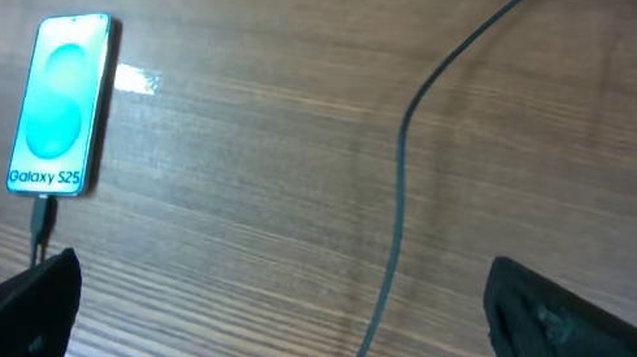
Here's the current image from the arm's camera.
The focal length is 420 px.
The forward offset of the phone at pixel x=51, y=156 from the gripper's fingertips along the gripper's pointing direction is 19.9 centimeters.
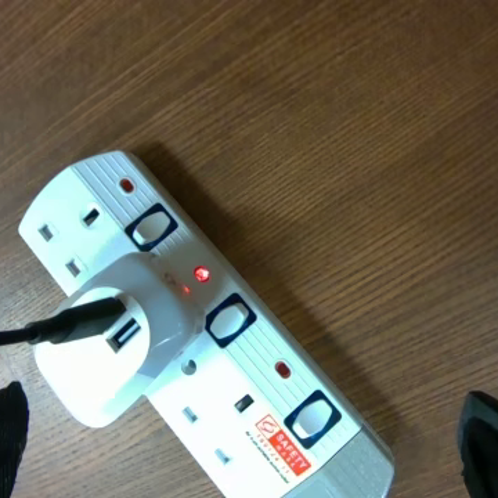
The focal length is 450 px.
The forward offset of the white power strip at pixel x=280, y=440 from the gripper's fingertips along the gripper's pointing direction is 6.6 centimeters.
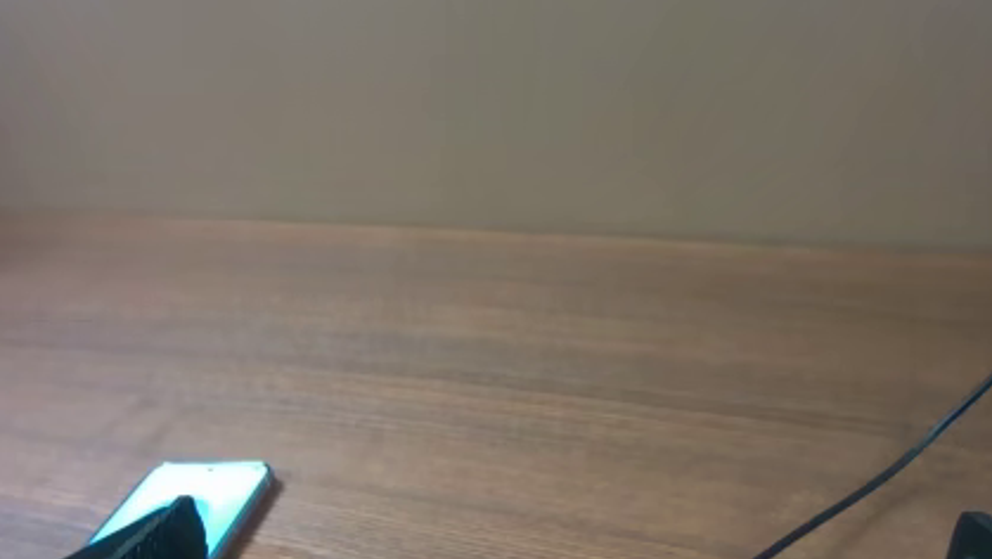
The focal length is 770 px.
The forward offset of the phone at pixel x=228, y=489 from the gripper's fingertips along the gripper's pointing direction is 22.6 centimeters.
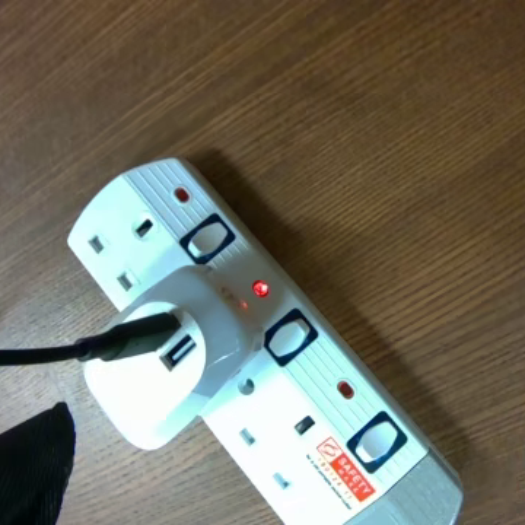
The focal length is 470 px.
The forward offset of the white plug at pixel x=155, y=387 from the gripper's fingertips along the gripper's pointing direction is 6.3 centimeters.
